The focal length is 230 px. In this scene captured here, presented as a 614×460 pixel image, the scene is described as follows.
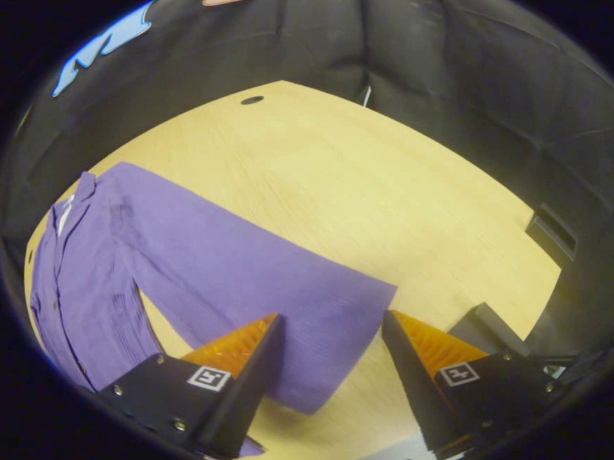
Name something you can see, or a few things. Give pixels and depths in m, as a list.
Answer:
- wooden tabletop (374, 187): 0.197 m
- purple shirt (178, 264): 0.173 m

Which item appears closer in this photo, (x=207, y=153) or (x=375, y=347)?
(x=375, y=347)

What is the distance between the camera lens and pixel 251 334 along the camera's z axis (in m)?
0.107

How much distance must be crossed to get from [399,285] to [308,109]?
35.1 cm

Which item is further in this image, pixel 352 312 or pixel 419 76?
pixel 419 76

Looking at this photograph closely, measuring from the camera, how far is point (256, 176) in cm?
22.8

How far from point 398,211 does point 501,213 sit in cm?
11.8

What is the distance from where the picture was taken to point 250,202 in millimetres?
204

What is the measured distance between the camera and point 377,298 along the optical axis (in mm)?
137

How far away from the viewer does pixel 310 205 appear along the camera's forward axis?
0.191 metres

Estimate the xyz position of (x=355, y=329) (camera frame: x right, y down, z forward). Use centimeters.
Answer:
(2.9, 7.2, 12.6)

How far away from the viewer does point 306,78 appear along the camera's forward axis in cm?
59.7

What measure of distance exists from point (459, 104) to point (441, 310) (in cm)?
59.1

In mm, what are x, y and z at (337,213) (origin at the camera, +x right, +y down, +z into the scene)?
(25, -16, 182)

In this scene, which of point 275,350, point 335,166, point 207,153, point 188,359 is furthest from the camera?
point 207,153

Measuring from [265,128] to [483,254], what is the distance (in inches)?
12.94

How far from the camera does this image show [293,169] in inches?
8.91

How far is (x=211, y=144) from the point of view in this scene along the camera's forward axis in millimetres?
300
